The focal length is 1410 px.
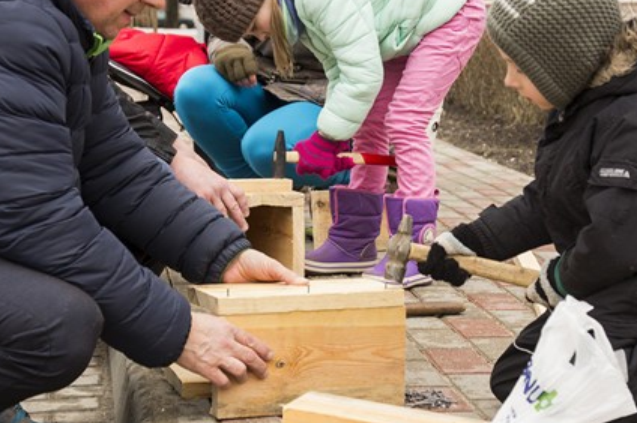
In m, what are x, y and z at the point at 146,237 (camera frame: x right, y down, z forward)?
(-0.47, 0.07, 3.90)

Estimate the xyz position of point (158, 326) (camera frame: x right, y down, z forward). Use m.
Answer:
(-0.38, 0.27, 3.36)

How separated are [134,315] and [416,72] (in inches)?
86.2

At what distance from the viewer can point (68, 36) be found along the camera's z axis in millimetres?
3327

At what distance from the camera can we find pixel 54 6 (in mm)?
3333

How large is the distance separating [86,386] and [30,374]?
1435 millimetres

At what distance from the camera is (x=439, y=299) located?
5.18 meters

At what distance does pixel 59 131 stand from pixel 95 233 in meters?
0.26

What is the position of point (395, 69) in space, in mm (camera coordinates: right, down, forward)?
(303, -556, 5530)

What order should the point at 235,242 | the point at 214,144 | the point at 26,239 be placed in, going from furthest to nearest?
1. the point at 214,144
2. the point at 235,242
3. the point at 26,239

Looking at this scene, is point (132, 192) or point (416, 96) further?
point (416, 96)

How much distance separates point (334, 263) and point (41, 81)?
2.34 m

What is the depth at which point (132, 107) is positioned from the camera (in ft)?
16.2

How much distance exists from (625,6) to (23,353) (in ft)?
6.23

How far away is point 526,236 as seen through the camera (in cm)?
412

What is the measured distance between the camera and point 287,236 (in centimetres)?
487

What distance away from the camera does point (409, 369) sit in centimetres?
425

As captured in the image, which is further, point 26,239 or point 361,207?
point 361,207

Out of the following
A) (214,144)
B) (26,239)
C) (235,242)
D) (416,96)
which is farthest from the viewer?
(214,144)

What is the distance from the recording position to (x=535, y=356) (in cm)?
332

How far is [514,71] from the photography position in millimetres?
3835

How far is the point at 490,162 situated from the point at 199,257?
20.6 feet
